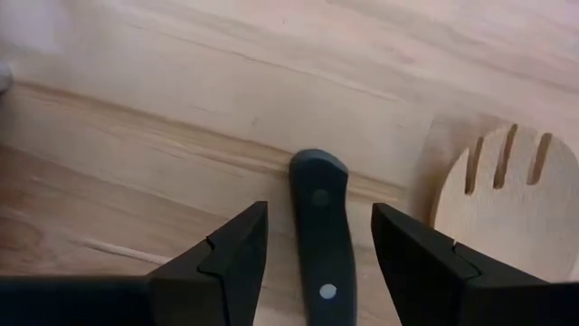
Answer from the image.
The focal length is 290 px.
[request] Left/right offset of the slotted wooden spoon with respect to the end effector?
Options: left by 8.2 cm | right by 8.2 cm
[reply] right by 8.2 cm
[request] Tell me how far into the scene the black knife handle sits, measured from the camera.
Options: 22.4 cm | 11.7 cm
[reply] 11.7 cm
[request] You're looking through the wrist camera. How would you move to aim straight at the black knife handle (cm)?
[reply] right by 0.1 cm, down by 0.9 cm
